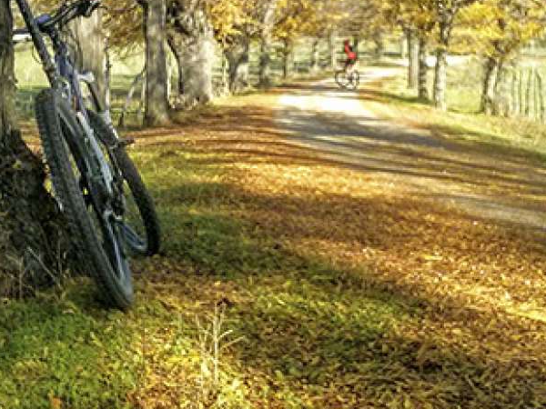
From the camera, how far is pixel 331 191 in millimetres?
7404

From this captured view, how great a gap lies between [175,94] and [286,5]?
7152 millimetres

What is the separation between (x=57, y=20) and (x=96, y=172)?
94 centimetres

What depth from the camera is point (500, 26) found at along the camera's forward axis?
22.7 meters

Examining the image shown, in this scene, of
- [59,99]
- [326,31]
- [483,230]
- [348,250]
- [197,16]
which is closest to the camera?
[59,99]

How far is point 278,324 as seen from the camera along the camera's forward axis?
359 centimetres

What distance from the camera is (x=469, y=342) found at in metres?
3.54

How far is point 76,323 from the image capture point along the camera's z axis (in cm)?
329

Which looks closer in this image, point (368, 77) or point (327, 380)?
point (327, 380)

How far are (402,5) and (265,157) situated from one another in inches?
613

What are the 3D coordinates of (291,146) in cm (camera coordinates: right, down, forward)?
(32, -101, 1166)

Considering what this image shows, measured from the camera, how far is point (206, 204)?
6.13 meters

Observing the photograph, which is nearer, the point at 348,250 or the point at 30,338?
the point at 30,338

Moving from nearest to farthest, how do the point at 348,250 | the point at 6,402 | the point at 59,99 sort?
1. the point at 6,402
2. the point at 59,99
3. the point at 348,250

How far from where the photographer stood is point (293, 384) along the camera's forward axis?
3.02 meters

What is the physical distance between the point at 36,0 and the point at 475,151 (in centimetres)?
974

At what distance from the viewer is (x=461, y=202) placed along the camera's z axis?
25.6 ft

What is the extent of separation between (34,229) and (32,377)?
1161 millimetres

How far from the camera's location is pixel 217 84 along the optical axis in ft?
118

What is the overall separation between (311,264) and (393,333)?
3.44ft

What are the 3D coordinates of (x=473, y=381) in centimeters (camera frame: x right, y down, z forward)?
(89, 78, 312)

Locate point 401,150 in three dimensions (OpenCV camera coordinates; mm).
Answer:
(2435, -1043, 12830)

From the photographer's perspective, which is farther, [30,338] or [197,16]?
[197,16]
